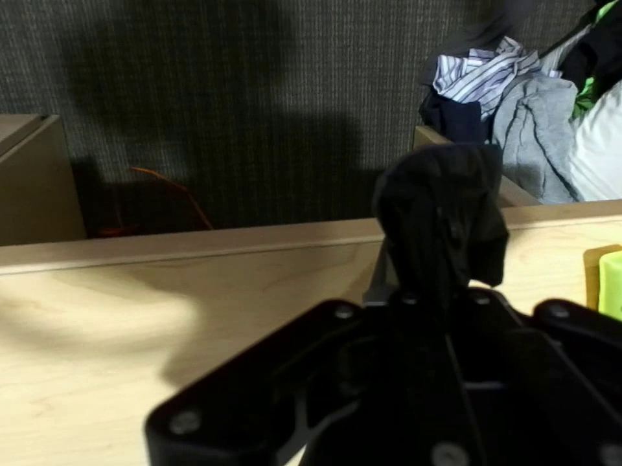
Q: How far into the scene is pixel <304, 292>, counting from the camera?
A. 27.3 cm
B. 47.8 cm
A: A
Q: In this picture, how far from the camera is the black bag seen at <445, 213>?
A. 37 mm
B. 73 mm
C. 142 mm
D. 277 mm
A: C
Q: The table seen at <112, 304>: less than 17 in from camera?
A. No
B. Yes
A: B
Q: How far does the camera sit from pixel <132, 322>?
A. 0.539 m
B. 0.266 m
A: B
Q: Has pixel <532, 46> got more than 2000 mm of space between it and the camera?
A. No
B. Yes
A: A
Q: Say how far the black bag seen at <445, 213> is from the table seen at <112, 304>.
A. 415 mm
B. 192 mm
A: B
